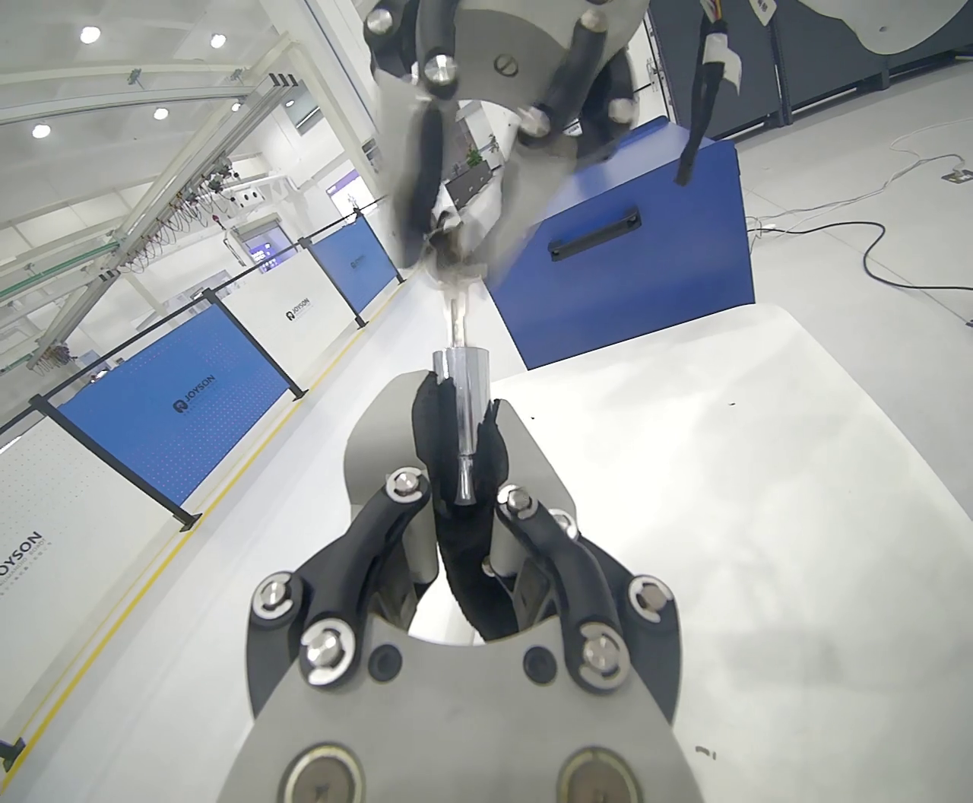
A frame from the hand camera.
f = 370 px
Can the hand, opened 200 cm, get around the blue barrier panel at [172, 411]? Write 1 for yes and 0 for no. 1
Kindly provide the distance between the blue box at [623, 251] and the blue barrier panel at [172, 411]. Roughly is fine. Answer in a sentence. My estimate is 315 cm.
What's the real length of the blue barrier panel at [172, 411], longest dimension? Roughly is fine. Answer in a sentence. I'd say 137 cm.
